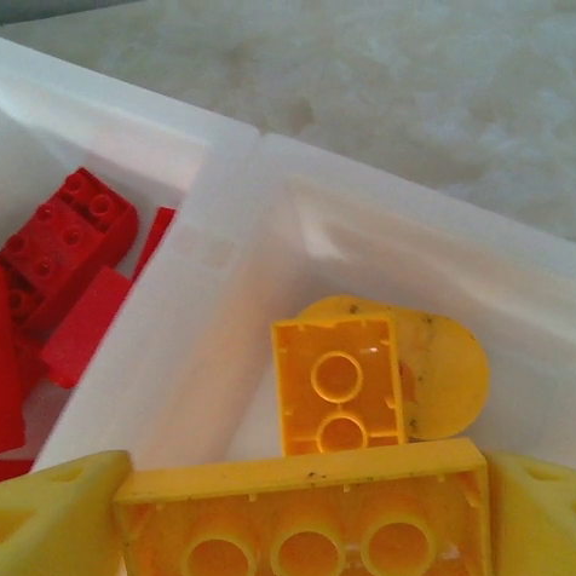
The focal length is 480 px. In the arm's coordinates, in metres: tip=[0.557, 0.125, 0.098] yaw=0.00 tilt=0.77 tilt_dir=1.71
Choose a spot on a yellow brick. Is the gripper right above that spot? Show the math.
Yellow brick: at (301, 520)
Going straight down, the gripper lands at: (304, 475)
Gap right in the image ≈ 0.001 m
Gap up in the image ≈ -0.007 m
Image right, in the arm's axes = (cos(yaw), sin(yaw)) = (cos(0.00), sin(0.00)) = (1.000, 0.000)
Image up, in the arm's axes = (-sin(yaw), cos(yaw)) = (0.000, 1.000)
Move = gap right × image right + gap up × image up = 0.001 × (1.000, 0.000) + (-0.007) × (0.000, 1.000) = (0.001, -0.007) m
New position = tip + move = (0.557, 0.125) + (0.001, -0.007) = (0.558, 0.118) m
Distance to move = √(0.001² + (-0.007)²) = 0.007 m
Lined up (within 0.02 m)? 0.007 < 0.02, so yes
